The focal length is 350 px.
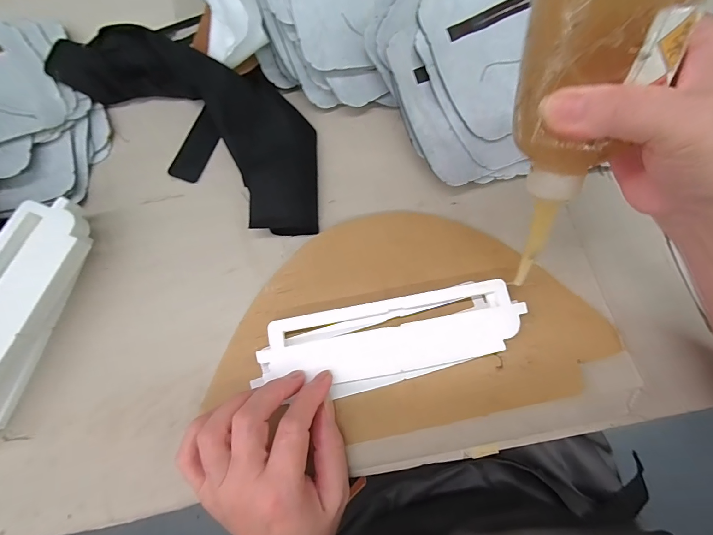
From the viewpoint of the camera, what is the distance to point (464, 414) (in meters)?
0.250

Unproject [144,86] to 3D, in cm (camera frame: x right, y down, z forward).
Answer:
(-18.8, -16.0, 31.2)

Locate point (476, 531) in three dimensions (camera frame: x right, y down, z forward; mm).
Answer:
(73, 161, 215)

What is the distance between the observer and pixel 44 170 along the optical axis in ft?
0.937

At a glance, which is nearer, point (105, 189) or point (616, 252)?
point (616, 252)

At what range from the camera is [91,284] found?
27.9cm

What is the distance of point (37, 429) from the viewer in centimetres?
25.8

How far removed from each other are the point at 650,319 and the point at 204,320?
336 millimetres

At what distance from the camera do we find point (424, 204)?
29.4 cm

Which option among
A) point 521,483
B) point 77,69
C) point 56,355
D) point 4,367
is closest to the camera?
point 4,367

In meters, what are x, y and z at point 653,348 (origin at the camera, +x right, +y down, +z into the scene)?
(0.215, 0.059, 0.255)

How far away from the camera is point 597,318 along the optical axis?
26.1cm

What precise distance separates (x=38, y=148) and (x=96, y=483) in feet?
0.854

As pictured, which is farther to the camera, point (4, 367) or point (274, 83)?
point (274, 83)

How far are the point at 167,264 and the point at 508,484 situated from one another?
37.1 cm

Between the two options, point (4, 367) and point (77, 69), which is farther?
point (77, 69)

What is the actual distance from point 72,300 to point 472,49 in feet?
1.231

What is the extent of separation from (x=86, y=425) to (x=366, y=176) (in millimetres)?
285

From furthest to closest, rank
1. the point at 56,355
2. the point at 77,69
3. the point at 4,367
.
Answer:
the point at 77,69 → the point at 56,355 → the point at 4,367

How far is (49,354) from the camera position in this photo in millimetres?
268

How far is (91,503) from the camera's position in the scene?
24.4 cm

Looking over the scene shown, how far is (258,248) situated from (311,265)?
4.7cm

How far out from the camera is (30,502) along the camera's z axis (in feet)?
0.793
